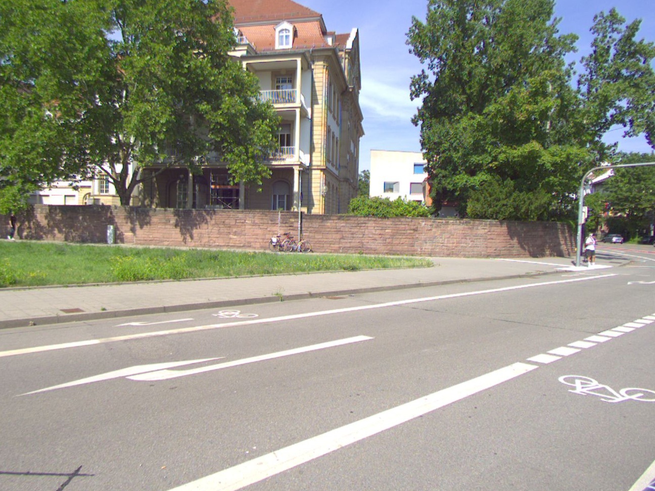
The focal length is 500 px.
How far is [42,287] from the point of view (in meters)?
10.2

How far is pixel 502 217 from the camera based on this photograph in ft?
108

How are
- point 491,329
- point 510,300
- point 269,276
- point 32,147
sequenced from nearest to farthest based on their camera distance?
point 491,329 < point 510,300 < point 269,276 < point 32,147

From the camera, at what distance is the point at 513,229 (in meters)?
33.4

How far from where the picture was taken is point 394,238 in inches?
1182

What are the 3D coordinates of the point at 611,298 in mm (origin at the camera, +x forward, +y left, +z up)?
(13831, -7111, -1280)

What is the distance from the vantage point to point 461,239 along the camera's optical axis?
31.5 m

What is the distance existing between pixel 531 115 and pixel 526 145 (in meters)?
2.96

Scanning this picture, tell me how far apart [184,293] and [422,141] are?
3283 centimetres

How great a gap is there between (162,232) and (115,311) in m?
22.2

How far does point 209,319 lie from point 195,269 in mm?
6510

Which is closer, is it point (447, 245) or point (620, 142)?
point (447, 245)

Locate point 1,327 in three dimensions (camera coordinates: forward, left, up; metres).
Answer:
(7.19, 5.02, -1.22)

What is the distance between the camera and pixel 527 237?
1353 inches

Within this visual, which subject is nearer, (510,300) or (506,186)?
(510,300)

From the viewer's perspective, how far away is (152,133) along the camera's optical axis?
26227 mm

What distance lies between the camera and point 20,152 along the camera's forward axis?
997 inches

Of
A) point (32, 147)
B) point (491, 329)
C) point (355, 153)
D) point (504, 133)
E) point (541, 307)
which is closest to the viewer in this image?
point (491, 329)

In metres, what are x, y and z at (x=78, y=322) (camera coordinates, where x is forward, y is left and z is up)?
(7.84, 4.11, -1.22)

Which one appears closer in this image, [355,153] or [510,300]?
[510,300]

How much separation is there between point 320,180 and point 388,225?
12859mm

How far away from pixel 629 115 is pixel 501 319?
29148 mm

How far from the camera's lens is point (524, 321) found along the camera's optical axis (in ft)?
31.5
